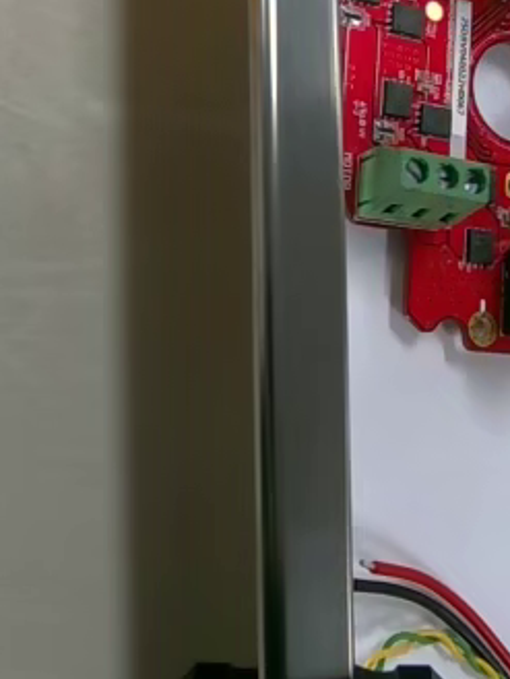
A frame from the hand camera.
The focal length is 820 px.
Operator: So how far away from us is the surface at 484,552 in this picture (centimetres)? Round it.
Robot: 15 centimetres
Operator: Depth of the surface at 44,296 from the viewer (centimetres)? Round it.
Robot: 10 centimetres
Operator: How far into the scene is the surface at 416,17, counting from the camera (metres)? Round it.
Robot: 0.14 metres
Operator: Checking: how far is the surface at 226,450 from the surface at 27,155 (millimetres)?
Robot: 48 millimetres
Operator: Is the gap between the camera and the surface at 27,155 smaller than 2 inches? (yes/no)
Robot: no
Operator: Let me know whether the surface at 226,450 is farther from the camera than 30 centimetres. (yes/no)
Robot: no
